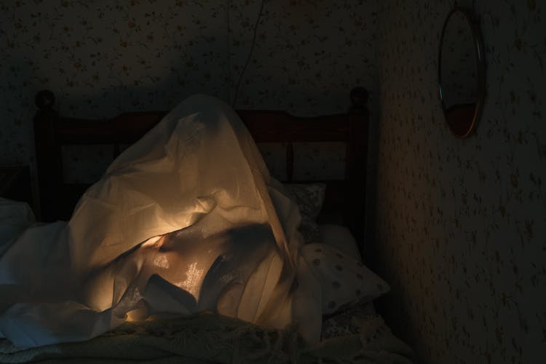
[request] Does the wooden bedpost at pixel (357, 164) measure less than 0.13ft from side to side?
[reply] nope
[request] Give me a length estimate for the wooden headboard. Roughly is fine.
[reply] around 5ft
[request] Check which of the polka dot pillow at pixel (342, 277) and the oval mirror is farther from the camera.
[reply] the polka dot pillow
[request] Report the depth value at the mirror frame at pixel (479, 69). Roughly is fine.
[reply] around 9ft
